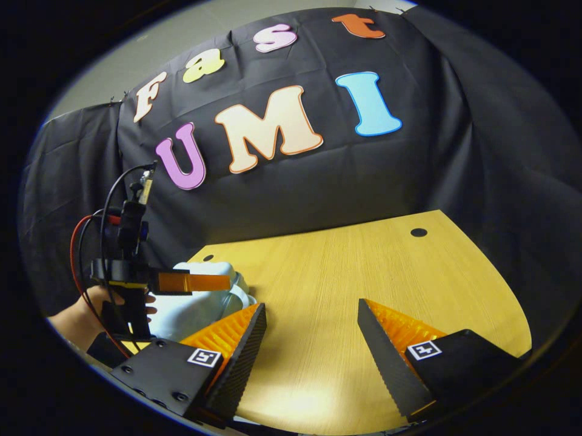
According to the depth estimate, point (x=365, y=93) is 50.8 cm from the camera.
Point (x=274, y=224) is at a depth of 77.3 cm.
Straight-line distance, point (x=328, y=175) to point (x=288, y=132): 22.7 cm.
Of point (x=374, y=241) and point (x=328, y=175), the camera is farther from point (x=328, y=175).
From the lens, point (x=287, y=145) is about 63.9 cm away.
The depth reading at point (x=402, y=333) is 8.2 cm.
